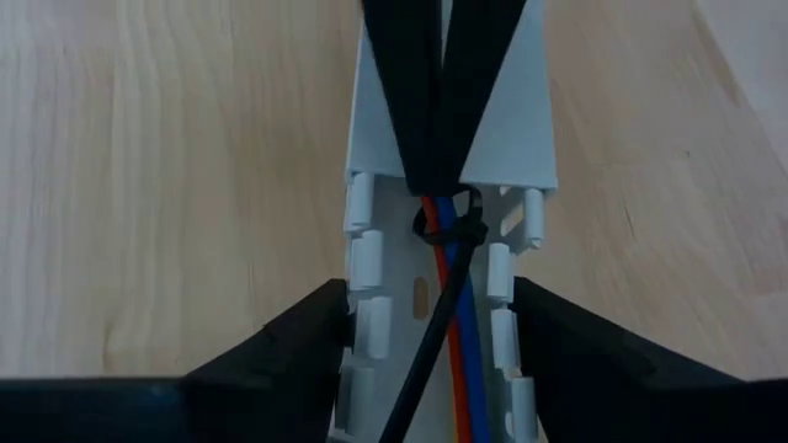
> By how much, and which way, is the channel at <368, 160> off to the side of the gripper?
1.7 centimeters left
